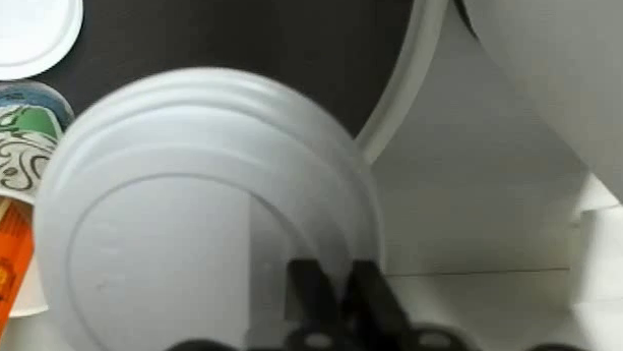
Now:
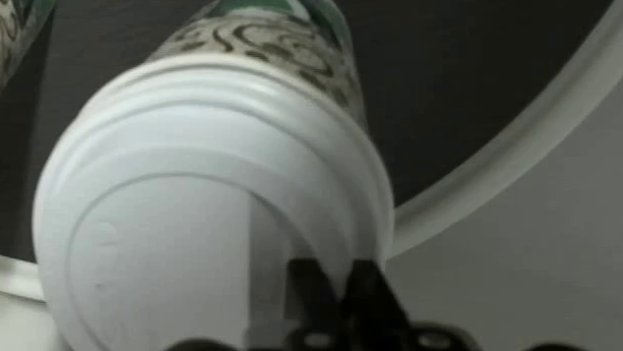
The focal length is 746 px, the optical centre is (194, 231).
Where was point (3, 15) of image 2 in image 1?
hidden
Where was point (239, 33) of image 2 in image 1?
hidden
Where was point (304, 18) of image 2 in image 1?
hidden
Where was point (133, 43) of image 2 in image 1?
hidden
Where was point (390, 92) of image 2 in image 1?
hidden
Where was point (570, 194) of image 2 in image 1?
[437, 121]
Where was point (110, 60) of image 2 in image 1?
hidden
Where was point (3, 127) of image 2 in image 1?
hidden
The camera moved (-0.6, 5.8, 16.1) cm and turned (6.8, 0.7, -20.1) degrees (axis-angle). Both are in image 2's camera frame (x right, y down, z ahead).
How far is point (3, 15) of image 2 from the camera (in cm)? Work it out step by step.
Same point in image 1: hidden, so can't triangulate
Estimated depth ~ 22.3 cm
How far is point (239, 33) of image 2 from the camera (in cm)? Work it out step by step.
Same point in image 1: hidden, so can't triangulate
Estimated depth ~ 19.6 cm
